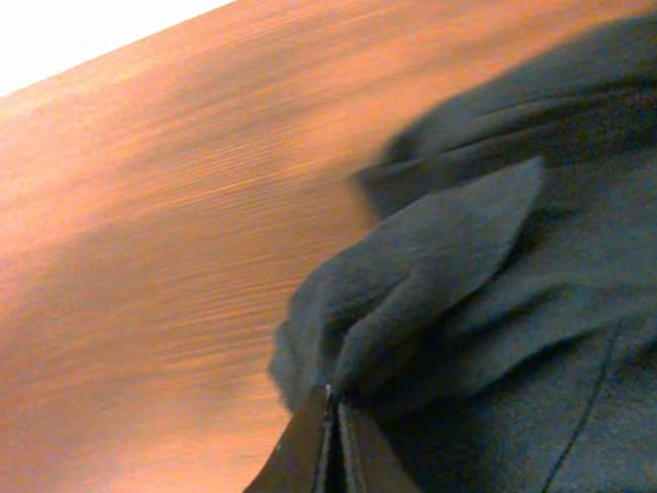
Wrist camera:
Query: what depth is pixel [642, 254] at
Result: 16 centimeters
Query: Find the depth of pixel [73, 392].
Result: 25 centimeters
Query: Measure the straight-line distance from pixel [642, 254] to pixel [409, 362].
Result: 10 centimeters
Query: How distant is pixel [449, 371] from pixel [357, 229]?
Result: 9 centimeters
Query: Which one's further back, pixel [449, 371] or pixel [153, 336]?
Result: Pixel [153, 336]
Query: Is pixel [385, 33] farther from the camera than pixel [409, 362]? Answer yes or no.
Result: Yes
